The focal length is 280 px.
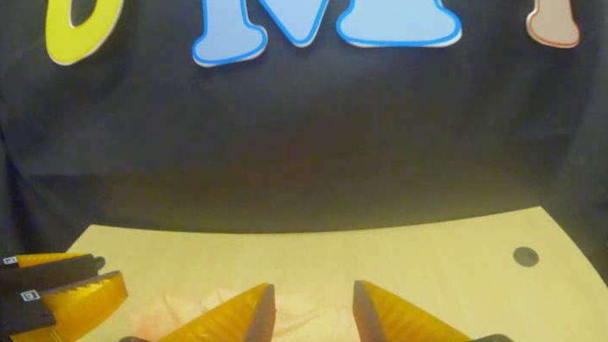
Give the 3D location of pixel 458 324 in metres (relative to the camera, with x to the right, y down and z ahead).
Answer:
(0.211, 0.239, 0.276)

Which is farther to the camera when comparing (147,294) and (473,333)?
(147,294)

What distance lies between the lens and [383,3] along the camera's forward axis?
28.0 cm

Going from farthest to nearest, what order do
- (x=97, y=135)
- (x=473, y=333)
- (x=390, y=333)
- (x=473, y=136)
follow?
(x=97, y=135) → (x=473, y=136) → (x=473, y=333) → (x=390, y=333)

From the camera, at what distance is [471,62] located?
30.9cm

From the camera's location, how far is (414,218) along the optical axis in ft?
1.584

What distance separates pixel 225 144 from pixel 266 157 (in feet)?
0.230

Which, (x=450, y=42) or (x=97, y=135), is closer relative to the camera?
(x=450, y=42)

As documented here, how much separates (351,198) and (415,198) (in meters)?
0.116

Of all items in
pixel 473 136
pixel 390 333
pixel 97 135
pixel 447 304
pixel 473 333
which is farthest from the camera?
pixel 97 135

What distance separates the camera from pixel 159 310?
34.6cm

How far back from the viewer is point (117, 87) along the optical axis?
37.8 centimetres

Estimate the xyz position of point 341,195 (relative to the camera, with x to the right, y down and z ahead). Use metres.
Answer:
(0.064, 0.048, 0.460)

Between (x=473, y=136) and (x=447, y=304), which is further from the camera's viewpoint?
(x=473, y=136)

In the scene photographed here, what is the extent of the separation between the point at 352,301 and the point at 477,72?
42.4 centimetres

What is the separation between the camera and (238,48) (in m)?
0.336

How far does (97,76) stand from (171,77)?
17.9 centimetres

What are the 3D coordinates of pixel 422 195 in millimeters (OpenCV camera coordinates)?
(207, 48, 448)

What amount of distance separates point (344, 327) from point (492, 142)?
396 millimetres

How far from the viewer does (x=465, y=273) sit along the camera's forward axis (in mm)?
360

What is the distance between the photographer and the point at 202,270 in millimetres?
445

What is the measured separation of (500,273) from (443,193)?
0.194m

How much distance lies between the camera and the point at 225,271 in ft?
1.453
